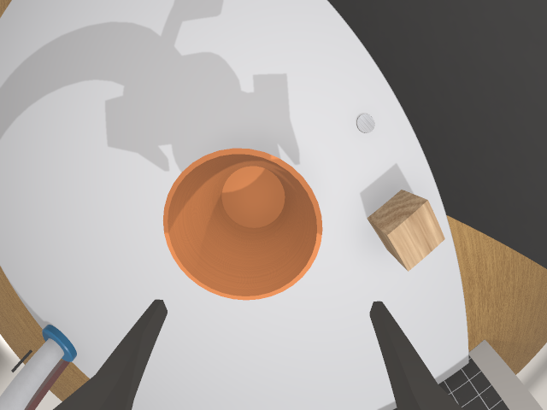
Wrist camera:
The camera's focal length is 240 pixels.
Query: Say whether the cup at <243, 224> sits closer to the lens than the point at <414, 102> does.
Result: Yes
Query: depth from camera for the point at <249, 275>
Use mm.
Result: It's about 158 mm away.
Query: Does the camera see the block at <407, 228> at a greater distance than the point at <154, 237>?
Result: No
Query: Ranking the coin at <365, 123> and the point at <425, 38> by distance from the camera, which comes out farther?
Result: The point at <425, 38> is the farther one.
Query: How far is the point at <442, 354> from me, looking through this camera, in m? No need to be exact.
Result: Around 0.29 m.
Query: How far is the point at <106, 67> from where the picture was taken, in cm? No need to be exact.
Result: Roughly 18 cm.
